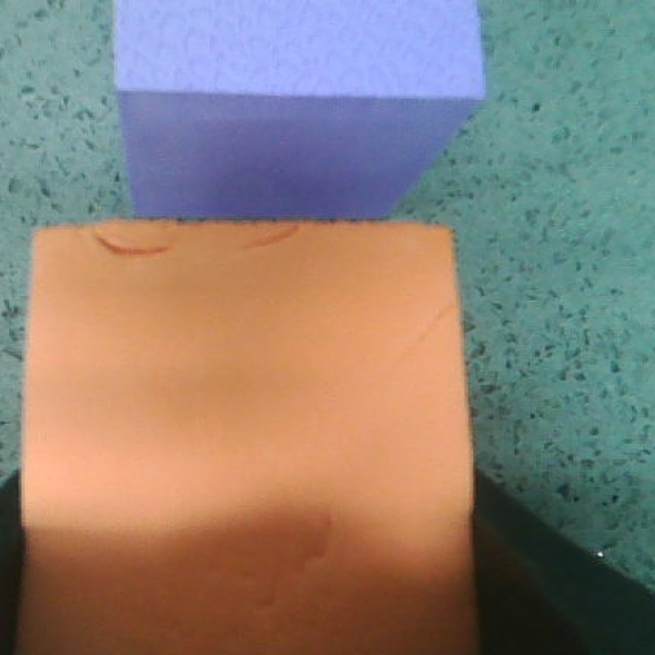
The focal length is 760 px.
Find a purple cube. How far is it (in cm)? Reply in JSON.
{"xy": [268, 108], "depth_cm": 12.0}
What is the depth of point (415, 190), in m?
0.18
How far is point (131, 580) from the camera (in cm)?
8.8
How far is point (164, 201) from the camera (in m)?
0.16
